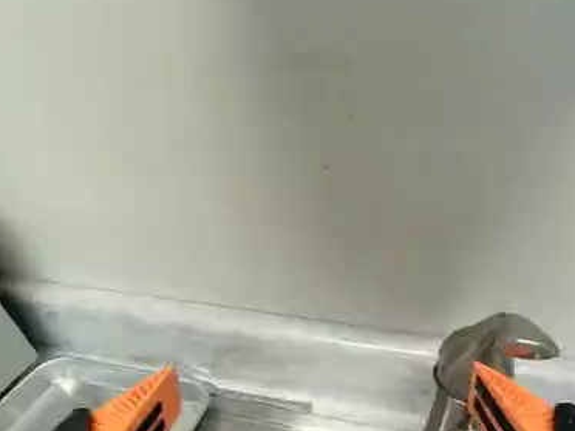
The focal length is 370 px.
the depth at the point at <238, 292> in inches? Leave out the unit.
15.3
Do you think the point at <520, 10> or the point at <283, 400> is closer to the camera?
point at <520, 10>
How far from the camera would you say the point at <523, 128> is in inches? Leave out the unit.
9.9
